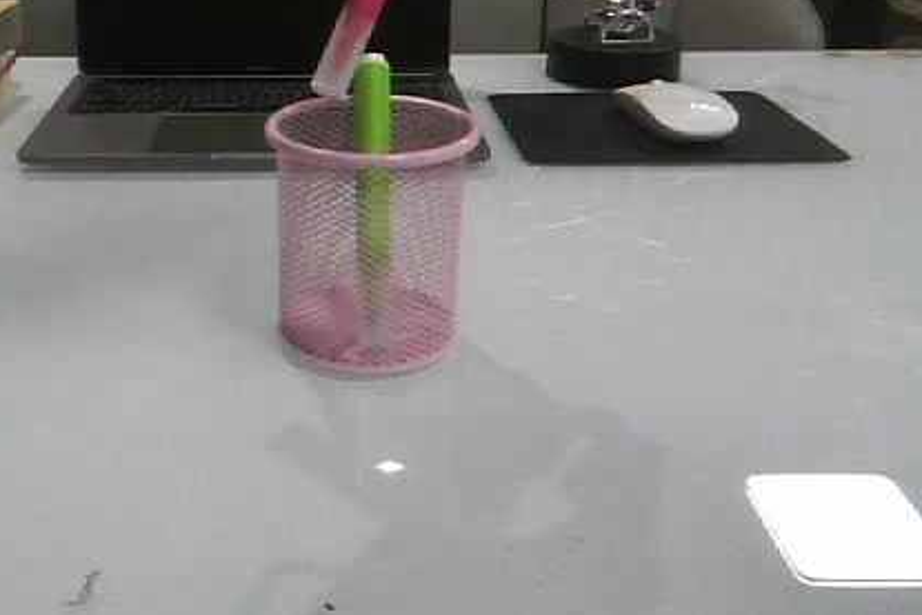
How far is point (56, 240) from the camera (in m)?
0.604
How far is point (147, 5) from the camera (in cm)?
87.4
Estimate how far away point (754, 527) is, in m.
0.372
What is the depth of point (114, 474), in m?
0.405
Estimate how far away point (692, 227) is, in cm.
61.7
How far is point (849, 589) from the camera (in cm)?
34.4
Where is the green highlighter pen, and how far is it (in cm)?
(372, 78), 48.3 cm
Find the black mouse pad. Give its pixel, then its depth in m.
(643, 123), 0.738 m
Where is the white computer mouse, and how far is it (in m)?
(687, 112), 0.731 m
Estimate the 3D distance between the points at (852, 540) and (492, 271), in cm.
23.3
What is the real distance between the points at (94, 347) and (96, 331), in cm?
1.7
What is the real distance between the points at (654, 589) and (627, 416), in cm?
10.4
